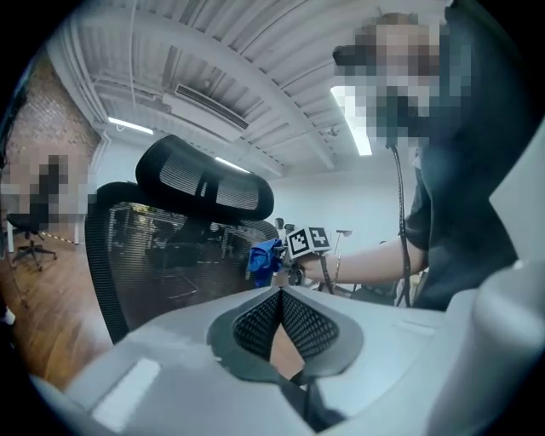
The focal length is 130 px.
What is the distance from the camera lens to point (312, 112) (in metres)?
1.71

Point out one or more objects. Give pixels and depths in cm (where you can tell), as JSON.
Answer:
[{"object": "headrest", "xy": [205, 183], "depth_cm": 28.7}, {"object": "mesh backrest", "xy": [169, 246]}]

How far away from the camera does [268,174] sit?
4330 mm

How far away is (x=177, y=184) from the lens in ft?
0.78

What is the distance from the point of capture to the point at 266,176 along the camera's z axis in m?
4.39

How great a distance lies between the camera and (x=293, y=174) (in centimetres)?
357.6

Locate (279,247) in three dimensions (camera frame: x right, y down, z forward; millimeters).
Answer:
(11, 80, 384)

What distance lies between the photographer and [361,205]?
2.28m

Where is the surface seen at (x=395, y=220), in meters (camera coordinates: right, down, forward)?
(2.144, -0.001, 1.828)

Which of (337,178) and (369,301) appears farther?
(337,178)

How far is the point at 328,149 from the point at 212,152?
3504 mm

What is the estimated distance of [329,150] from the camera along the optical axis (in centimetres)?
243.9

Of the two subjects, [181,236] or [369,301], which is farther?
[369,301]

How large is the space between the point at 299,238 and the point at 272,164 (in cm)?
368.8

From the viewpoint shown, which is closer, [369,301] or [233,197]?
[233,197]

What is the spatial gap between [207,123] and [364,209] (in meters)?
3.43

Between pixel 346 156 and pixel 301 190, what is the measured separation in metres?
1.36

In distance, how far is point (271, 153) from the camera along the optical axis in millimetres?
3299
